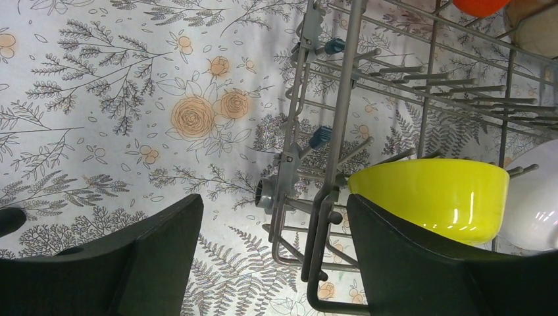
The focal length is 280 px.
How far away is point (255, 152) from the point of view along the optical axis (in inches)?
10.97

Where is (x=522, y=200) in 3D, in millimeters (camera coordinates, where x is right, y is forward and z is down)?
(200, 231, 33)

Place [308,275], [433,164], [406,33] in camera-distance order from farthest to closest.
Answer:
[406,33] > [433,164] > [308,275]

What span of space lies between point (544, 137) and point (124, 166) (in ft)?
1.679

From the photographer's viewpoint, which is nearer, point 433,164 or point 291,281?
point 433,164

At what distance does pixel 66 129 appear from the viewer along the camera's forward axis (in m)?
0.238

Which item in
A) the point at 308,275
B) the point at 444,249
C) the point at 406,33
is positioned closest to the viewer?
the point at 444,249

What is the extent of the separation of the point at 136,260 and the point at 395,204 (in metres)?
0.156

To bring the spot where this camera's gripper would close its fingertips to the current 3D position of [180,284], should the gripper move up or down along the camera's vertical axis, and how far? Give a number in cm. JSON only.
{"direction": "down", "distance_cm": 3.1}

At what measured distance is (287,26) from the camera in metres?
0.290

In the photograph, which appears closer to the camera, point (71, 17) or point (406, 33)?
point (71, 17)

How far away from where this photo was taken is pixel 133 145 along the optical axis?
0.251 m

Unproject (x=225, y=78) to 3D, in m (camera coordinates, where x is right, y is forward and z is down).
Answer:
(-0.053, 0.273, -0.080)

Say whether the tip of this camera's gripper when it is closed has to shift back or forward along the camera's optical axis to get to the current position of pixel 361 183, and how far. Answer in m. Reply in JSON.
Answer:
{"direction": "forward", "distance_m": 0.059}

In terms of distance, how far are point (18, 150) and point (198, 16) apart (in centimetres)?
19.1

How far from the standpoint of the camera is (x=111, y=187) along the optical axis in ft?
0.804

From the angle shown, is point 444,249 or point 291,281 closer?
point 444,249

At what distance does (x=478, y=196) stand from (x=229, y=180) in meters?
0.197

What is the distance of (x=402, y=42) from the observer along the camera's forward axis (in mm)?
325

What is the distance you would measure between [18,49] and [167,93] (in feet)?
0.389

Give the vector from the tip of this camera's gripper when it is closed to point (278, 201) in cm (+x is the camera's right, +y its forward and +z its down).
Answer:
(0.1, 4.4, 0.9)

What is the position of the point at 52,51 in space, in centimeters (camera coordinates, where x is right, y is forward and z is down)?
(-19.3, 23.6, -9.2)

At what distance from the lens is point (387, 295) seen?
0.095 m

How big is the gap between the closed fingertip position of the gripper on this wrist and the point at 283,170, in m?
0.049

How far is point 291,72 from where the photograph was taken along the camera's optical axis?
0.290 m

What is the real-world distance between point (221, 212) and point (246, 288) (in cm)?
7.8

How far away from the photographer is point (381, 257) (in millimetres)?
101
